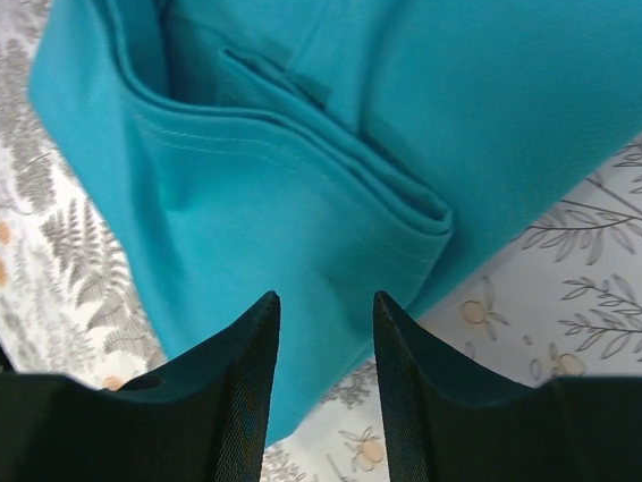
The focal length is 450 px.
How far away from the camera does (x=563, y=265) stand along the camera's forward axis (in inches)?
5.36

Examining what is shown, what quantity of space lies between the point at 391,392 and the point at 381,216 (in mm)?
63

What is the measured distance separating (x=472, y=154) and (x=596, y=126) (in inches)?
1.34

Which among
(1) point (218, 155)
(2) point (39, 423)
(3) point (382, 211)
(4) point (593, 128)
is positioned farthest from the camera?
(1) point (218, 155)

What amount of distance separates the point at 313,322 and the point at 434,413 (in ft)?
0.378

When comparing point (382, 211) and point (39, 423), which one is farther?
point (382, 211)

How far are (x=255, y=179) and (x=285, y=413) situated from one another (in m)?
0.100

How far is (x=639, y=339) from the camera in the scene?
0.128 metres

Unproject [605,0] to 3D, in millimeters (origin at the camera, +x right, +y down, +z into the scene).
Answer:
(75, -63, 115)

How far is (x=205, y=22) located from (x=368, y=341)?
15.1 cm

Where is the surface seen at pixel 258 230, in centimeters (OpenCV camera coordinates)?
(-2.5, -0.4, 17.8)

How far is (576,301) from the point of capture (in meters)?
0.135

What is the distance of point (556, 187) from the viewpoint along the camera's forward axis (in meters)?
0.130

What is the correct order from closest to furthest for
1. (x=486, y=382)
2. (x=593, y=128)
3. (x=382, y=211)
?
(x=486, y=382) < (x=593, y=128) < (x=382, y=211)

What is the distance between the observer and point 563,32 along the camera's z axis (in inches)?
4.74

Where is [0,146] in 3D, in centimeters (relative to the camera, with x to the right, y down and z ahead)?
(-23.8, -7.0, 33.2)

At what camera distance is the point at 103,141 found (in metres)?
0.212

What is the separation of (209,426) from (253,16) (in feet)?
0.544

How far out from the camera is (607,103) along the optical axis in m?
0.118

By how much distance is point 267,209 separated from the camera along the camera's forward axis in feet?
0.567

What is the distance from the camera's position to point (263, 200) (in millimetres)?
172

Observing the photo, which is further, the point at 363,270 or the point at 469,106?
the point at 363,270

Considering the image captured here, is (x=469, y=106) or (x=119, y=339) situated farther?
(x=119, y=339)
